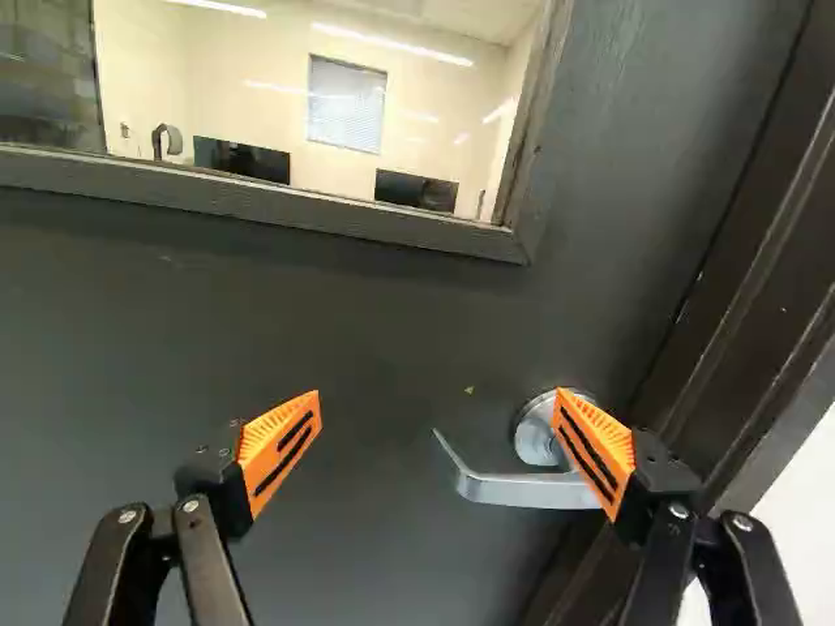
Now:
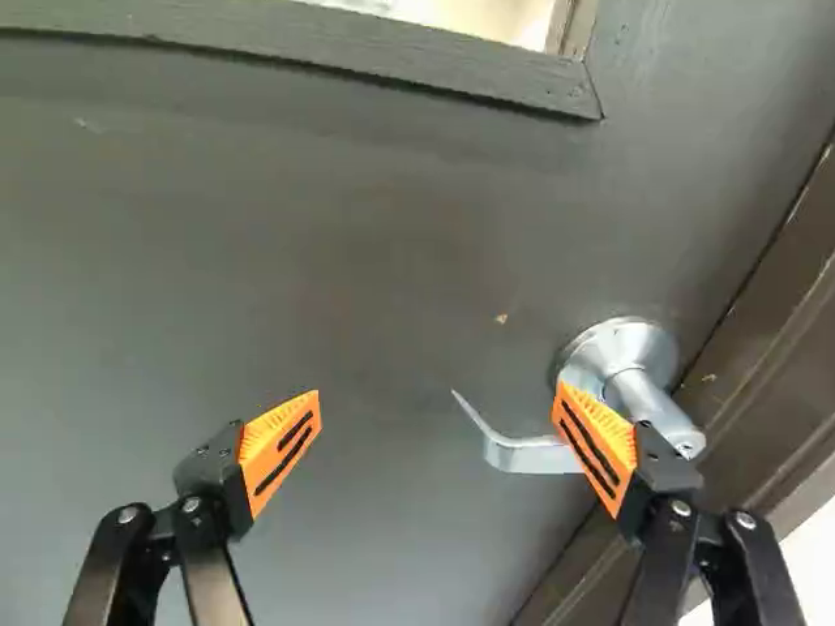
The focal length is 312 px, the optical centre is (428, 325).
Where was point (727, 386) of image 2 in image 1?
hidden
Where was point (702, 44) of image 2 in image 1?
[596, 217]
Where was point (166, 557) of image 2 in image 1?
on the gripper
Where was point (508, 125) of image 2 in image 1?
[466, 267]
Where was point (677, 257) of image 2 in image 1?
[596, 348]
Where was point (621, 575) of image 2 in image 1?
[578, 608]
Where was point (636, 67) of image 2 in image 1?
[550, 233]
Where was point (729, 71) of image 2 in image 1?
[617, 231]
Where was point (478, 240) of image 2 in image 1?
[448, 337]
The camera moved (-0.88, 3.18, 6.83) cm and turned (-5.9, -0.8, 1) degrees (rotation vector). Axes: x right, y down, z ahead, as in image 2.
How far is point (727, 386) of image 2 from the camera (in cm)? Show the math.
Same point in image 1: hidden, so can't triangulate
Depth by eye ≈ 20.4 cm
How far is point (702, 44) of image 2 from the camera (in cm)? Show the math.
Same point in image 1: (596, 217)
Lens distortion: too large to triangulate
Depth by eye ≈ 13.8 cm
